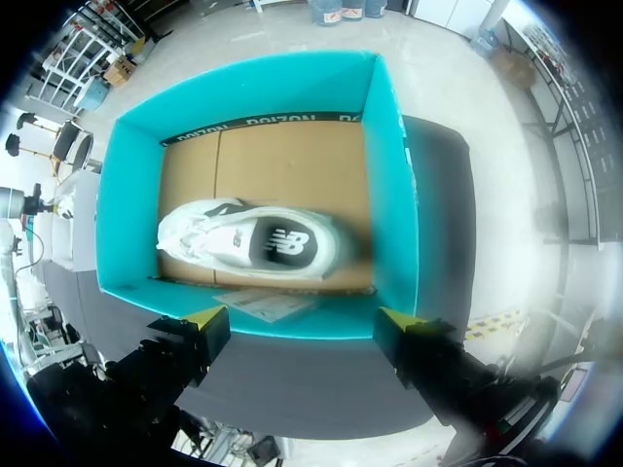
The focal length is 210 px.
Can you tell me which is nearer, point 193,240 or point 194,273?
point 193,240

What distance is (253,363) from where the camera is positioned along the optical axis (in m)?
0.316

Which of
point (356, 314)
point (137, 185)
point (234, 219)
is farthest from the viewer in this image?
point (137, 185)

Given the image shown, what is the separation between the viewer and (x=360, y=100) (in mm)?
241

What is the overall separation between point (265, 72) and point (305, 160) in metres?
0.151

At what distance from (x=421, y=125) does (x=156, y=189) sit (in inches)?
20.60

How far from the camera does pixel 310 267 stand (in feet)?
0.767

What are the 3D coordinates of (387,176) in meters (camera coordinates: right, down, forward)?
(0.090, -0.065, 0.205)

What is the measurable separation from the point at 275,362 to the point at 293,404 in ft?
0.381

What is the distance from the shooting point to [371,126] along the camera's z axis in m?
0.243

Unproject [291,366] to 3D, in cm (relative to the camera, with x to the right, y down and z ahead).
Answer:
(-2.4, 22.9, 30.8)

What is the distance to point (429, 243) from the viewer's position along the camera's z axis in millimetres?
289

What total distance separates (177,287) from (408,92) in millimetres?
546

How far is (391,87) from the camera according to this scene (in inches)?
5.78

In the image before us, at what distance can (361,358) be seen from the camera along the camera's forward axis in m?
0.296

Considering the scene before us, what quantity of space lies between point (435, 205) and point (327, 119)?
228 mm

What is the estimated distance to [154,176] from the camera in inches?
12.46

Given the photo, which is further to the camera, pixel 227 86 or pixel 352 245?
pixel 352 245

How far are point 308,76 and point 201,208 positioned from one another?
23.0 centimetres

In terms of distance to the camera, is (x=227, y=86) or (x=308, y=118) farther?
(x=308, y=118)

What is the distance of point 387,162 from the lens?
0.198 metres

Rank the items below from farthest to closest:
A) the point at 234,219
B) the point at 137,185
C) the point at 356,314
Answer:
the point at 137,185, the point at 234,219, the point at 356,314

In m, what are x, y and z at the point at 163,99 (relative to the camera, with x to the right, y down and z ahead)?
(-0.204, -0.196, 0.192)
